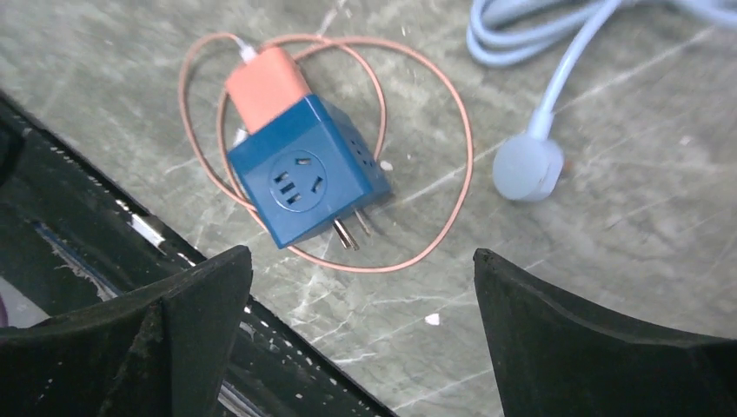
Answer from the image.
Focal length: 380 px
**distance camera the blue cube socket near 305,167
[A] 39.5 centimeters
[B] 4.2 centimeters
[C] 18.8 centimeters
[D] 8.9 centimeters**
C

**How far to the left or right of where the gripper is pointing is the blue cube socket near 305,167?
[A] right 2.9 centimeters
[B] left 2.9 centimeters**
B

